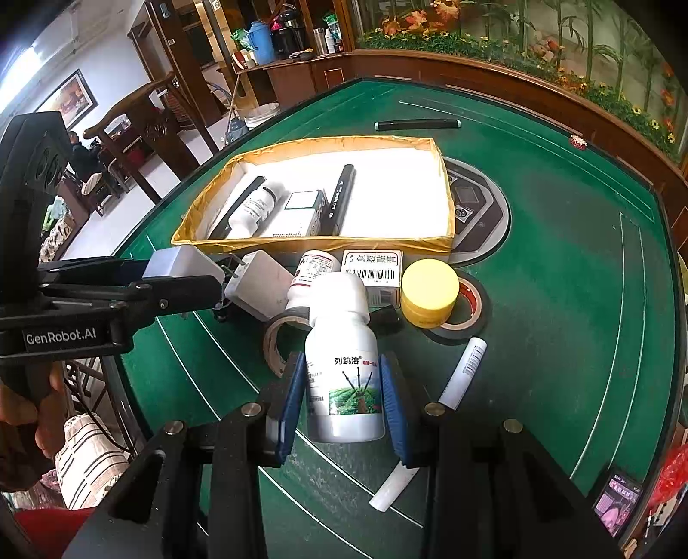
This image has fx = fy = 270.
Input: I'm trying to tell which is farther from the camera, point (267, 298) or point (426, 431). Tell me briefly.
Output: Point (267, 298).
Input: What's the depth of point (527, 302) in this frame in centimetres? Tell me briefly.
Output: Its depth is about 19.2 centimeters.
Input: How far off is point (423, 198) from point (476, 109) in centimetres? Tell me briefly.
Output: The distance is about 34.8 centimeters.
Input: Camera-to-point (397, 504) range in centimetres? Tell me briefly.
Output: 13.7 centimeters or so.
Input: Which one is more in the foreground, point (491, 400) or point (476, 109)? Tell me briefly.
Output: Point (491, 400) is closest.
Input: I want to know how far point (423, 198) is from the camera. [centimetres] Tell me briefly.
Output: I'd estimate 26.7 centimeters.
